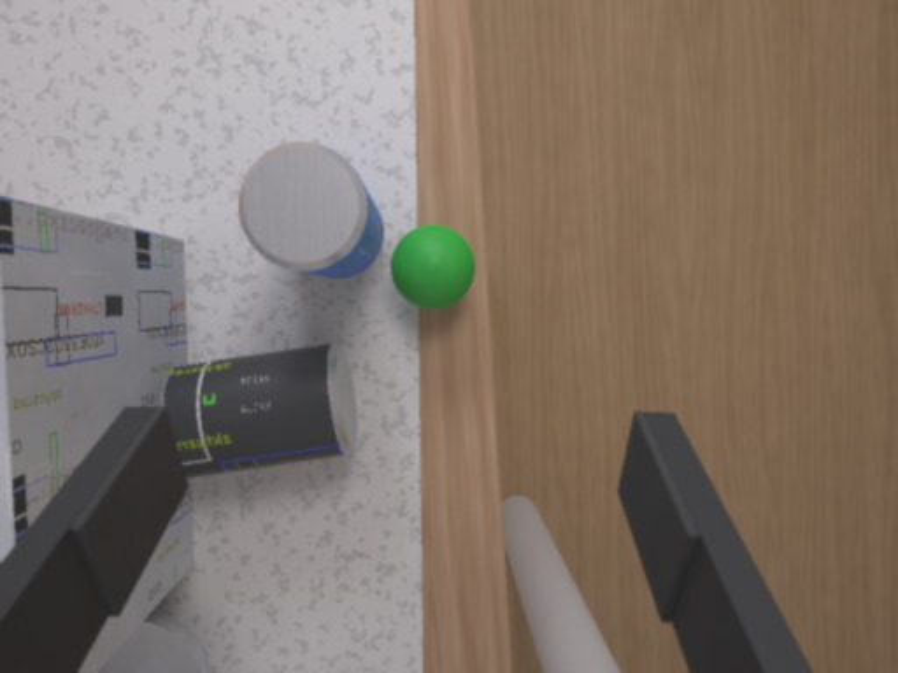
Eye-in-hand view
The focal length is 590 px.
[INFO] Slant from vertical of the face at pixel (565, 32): 90°
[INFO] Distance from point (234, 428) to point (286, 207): 14cm
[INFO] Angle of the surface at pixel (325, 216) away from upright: 90°
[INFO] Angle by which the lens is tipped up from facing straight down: 4°
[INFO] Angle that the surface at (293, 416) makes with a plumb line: 88°
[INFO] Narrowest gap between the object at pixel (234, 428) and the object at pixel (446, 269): 5cm
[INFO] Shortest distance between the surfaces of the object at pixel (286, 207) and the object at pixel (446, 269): 1cm
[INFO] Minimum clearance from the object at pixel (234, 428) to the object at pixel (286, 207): 4cm
